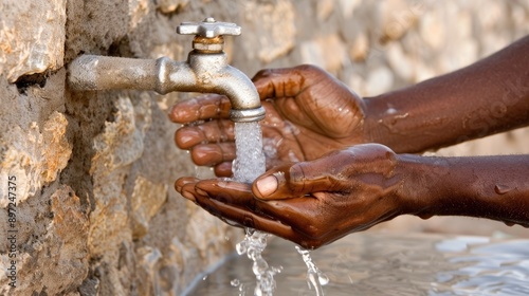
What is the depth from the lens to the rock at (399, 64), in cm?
353.1
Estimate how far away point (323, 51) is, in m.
3.207
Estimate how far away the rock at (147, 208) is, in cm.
204.5
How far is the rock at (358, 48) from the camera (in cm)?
338.3
